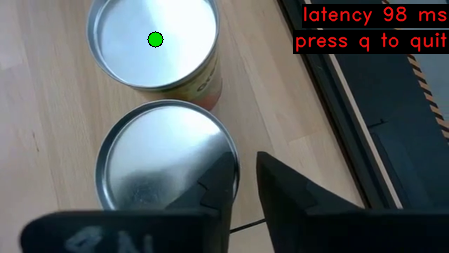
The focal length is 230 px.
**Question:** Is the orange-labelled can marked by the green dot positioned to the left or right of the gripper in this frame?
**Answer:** left

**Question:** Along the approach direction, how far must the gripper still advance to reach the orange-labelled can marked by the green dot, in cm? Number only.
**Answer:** 2

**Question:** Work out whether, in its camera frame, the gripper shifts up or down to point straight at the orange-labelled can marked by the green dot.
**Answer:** up

